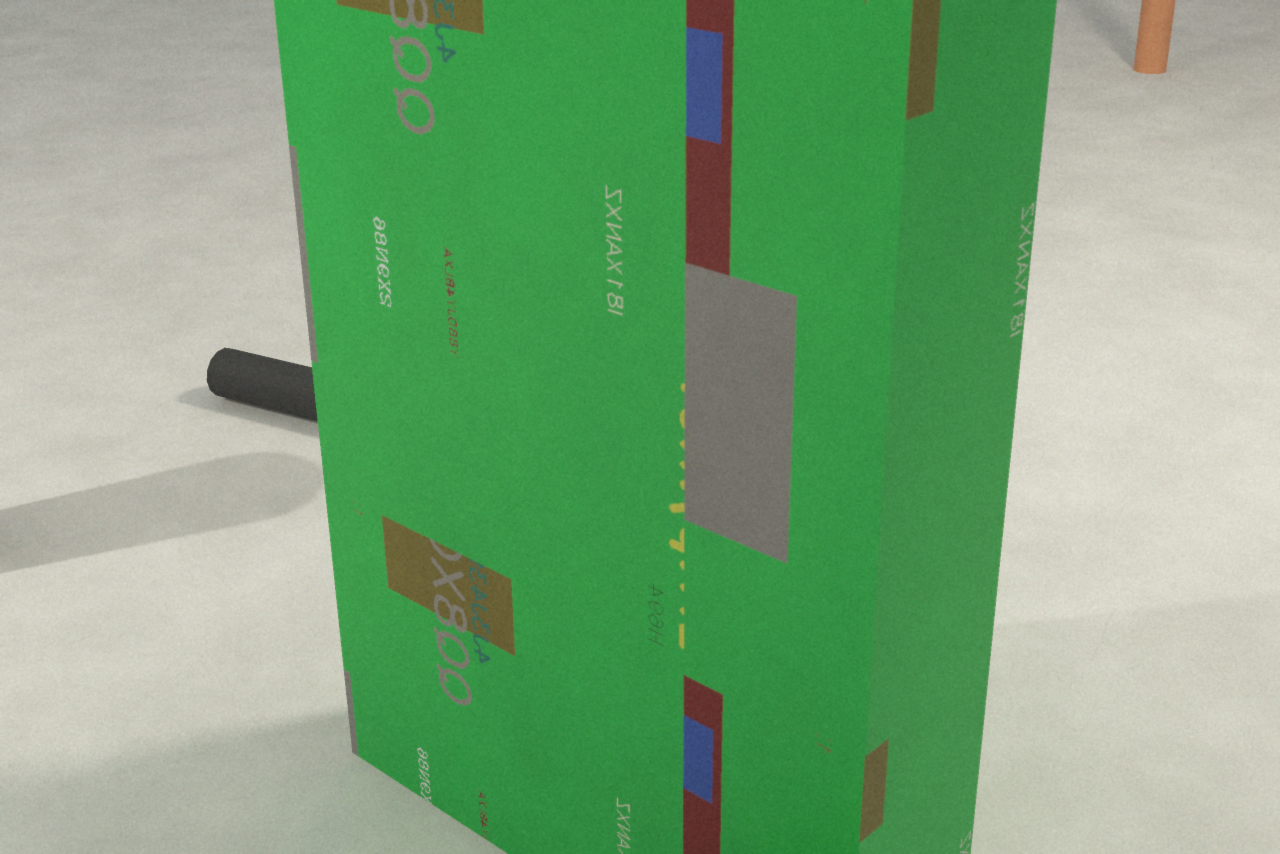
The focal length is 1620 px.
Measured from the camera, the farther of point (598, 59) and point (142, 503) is point (142, 503).
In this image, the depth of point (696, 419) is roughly 15 inches.
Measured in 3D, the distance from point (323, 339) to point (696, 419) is 6 inches.
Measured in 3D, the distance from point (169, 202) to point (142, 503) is 18 inches.
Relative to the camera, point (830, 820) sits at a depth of 16 inches.
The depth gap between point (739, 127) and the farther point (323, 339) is 5 inches.
